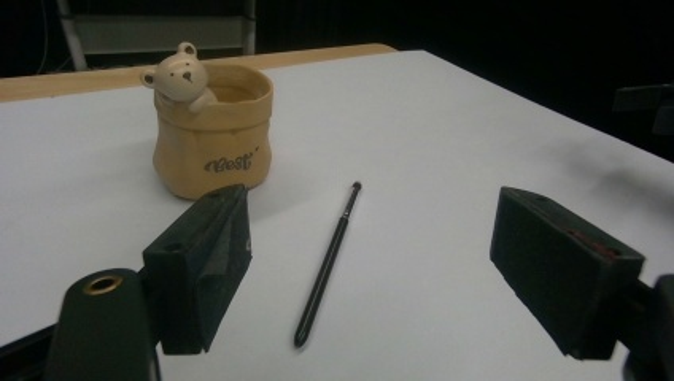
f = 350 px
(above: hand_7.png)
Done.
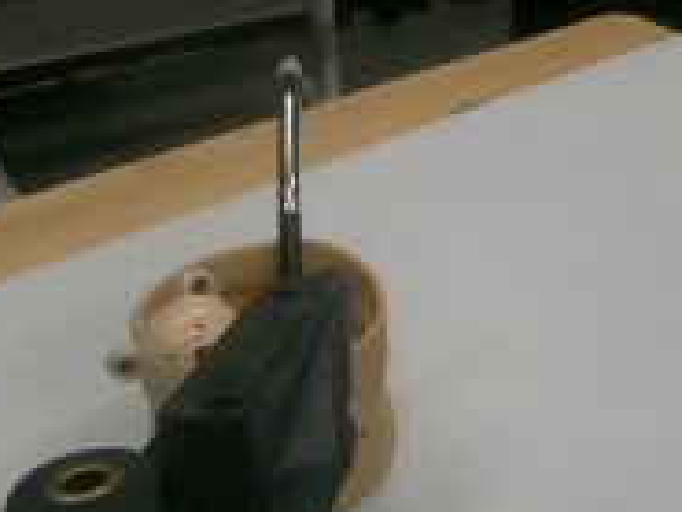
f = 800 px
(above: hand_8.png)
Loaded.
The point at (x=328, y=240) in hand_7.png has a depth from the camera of 0.247 m.
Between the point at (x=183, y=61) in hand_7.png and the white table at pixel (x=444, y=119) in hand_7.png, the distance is 0.331 m.
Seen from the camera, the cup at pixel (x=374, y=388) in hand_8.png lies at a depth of 0.259 m.
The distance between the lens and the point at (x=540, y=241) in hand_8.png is 0.406 m.
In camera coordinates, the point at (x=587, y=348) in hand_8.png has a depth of 0.342 m.
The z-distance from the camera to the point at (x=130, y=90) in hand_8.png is 2.149 m.
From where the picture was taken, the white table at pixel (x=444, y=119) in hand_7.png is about 0.437 m away.
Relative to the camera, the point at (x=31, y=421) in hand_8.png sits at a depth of 0.334 m.
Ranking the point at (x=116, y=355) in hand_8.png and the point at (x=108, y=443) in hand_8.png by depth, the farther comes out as the point at (x=108, y=443) in hand_8.png.
